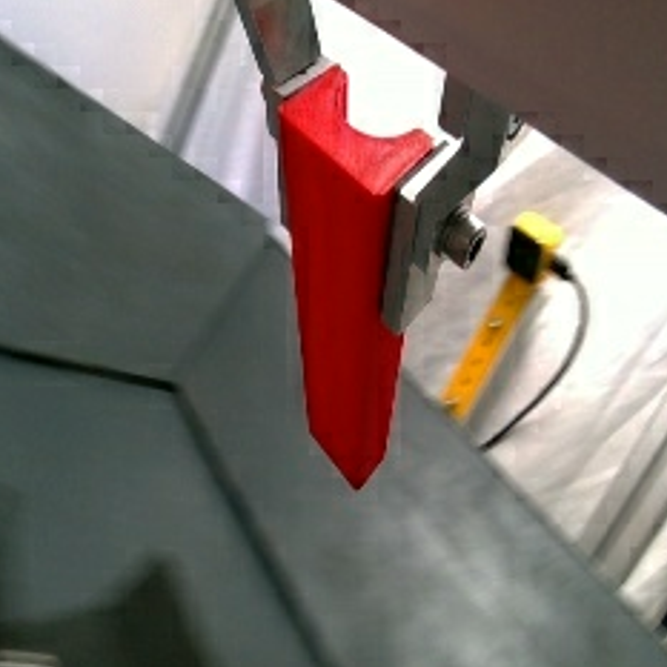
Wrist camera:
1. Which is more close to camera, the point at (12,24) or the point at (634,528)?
point at (634,528)
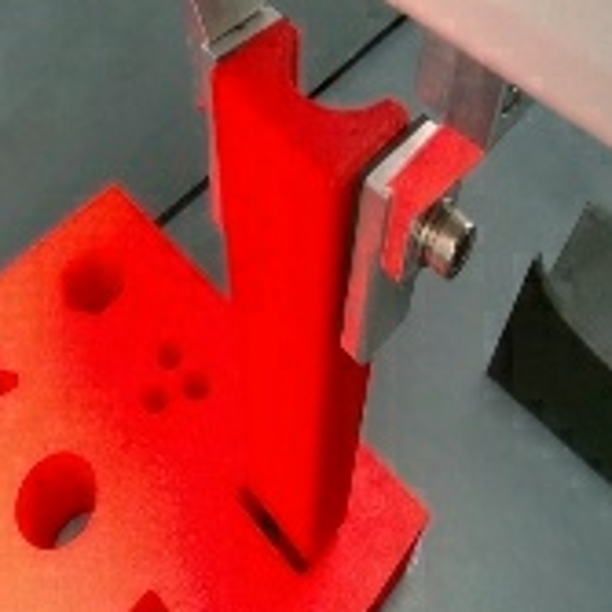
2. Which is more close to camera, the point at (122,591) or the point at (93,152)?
point at (122,591)
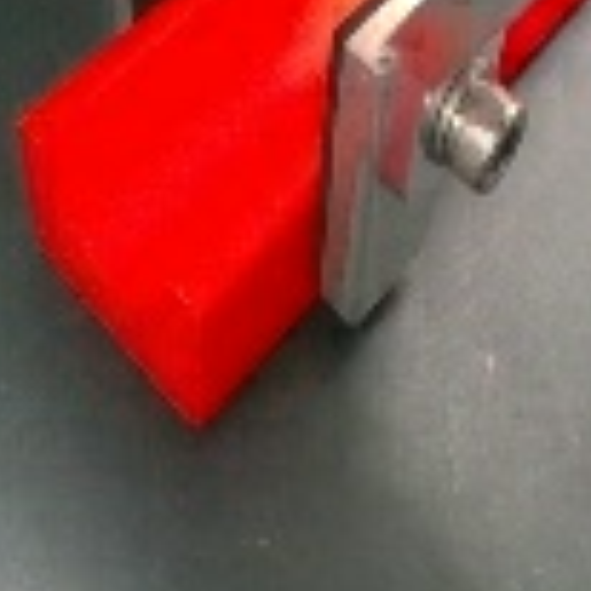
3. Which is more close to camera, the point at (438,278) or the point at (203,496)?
point at (203,496)
